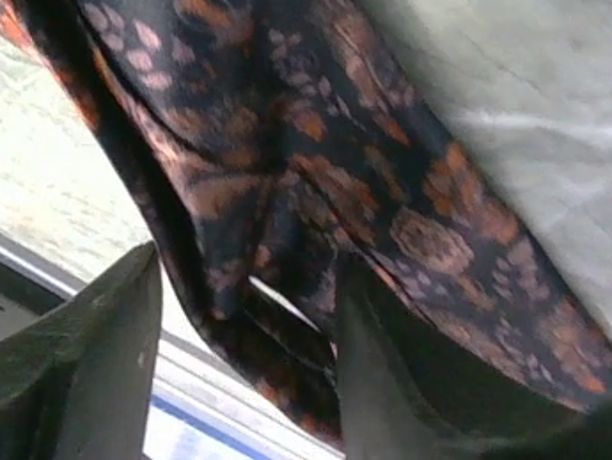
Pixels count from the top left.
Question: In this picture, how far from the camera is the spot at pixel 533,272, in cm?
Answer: Depth: 14.4 cm.

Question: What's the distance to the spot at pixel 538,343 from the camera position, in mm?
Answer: It's roughly 164 mm from the lens.

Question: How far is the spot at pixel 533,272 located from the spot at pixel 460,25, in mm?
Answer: ~57 mm

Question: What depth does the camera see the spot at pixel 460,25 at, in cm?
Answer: 10.5 cm.

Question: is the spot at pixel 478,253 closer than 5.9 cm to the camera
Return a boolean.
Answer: False

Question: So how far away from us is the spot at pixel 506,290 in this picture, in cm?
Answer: Roughly 15.1 cm.

